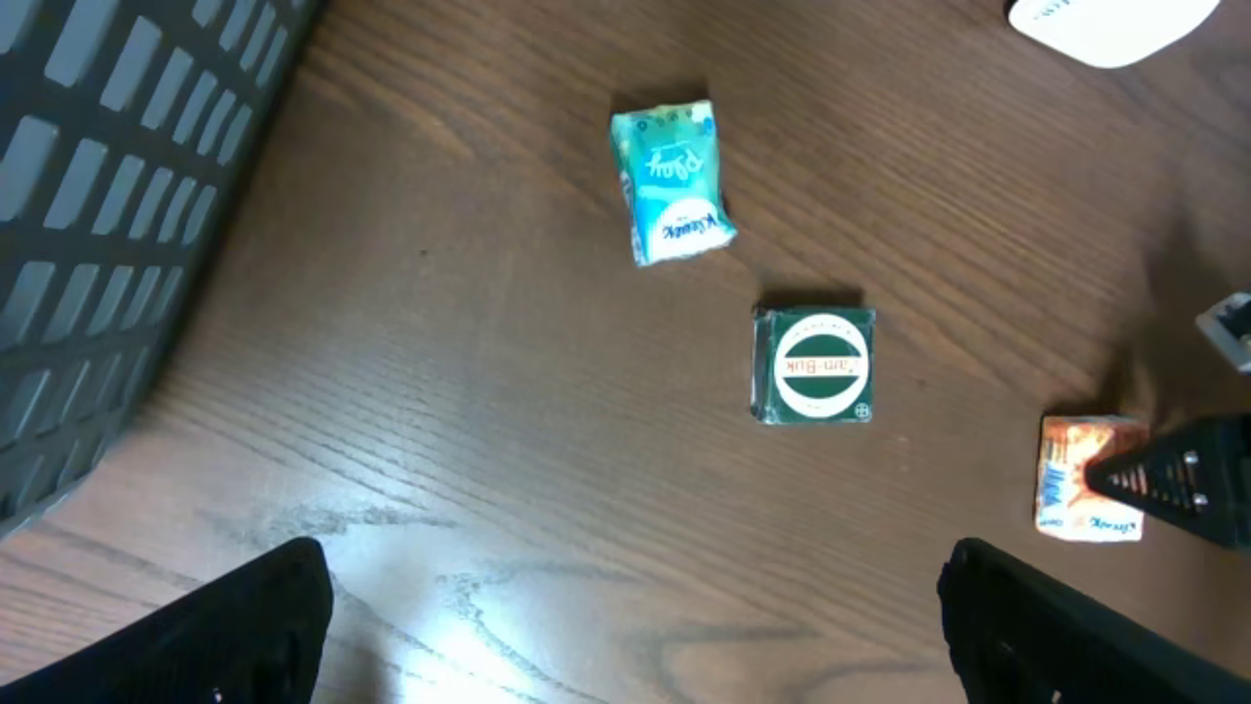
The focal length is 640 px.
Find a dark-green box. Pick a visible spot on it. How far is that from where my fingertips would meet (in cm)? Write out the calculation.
Where the fingertips would meet: pixel (624, 578), depth ≈ 9.5 cm
Dark-green box: pixel (814, 341), depth ≈ 34.1 cm
Forward = object depth − fingertip depth = 34.1 − 9.5 = 24.6 cm
Right of the fingertips ≈ 9.9 cm
Down from the fingertips ≈ -4.0 cm
Total distance = √(forward² + right² + down²) = √(24.6² + 9.9² + (-4.0)²) = 26.8 cm
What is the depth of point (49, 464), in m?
0.23
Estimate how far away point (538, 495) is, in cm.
34.5
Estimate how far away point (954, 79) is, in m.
0.38
